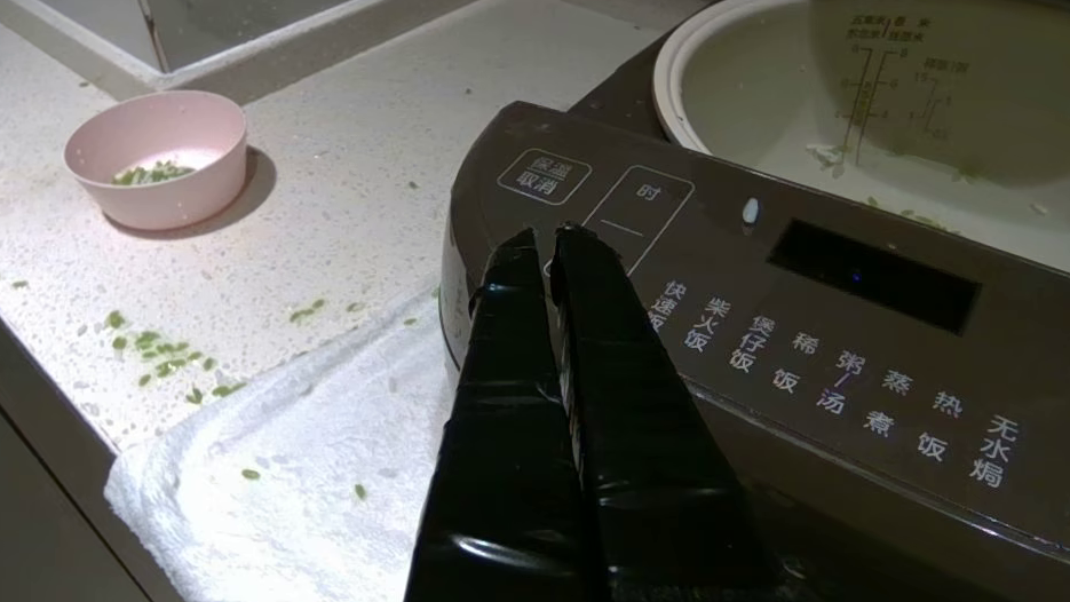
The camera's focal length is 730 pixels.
How much distance lies between the bowl seen at (158,157) and the pot seen at (965,112), point to point in centimetres? Return JSON.
Answer:
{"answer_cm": 53.0}
Can the hand, opened 6 cm, get around the bowl seen at (158,157)? Return JSON.
Answer:
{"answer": false}
What's the distance from my viewpoint to the pot seen at (965,112) in centimetres? Return JSON.
Answer:
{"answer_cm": 38.2}
